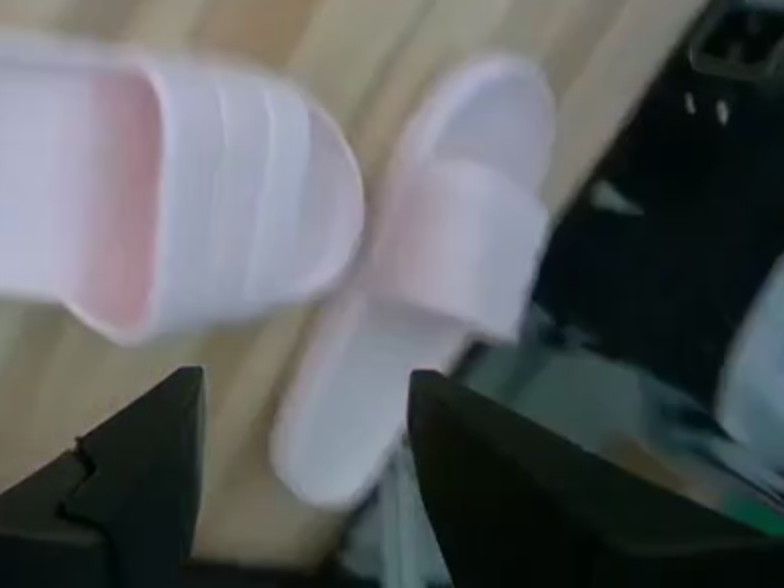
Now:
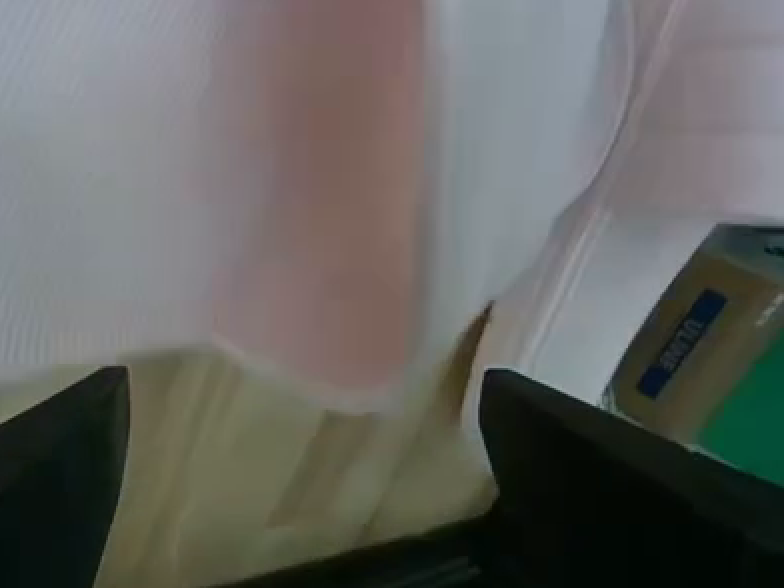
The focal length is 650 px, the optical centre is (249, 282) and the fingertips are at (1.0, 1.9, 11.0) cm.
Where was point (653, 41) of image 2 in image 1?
[390, 191]
